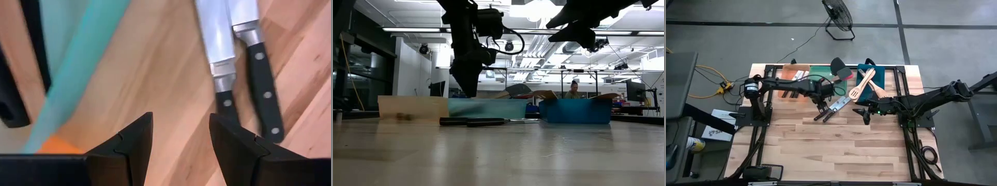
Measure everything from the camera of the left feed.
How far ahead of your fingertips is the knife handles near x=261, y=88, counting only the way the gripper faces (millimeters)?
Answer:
48 millimeters
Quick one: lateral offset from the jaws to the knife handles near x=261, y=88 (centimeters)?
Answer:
7.6 centimeters right
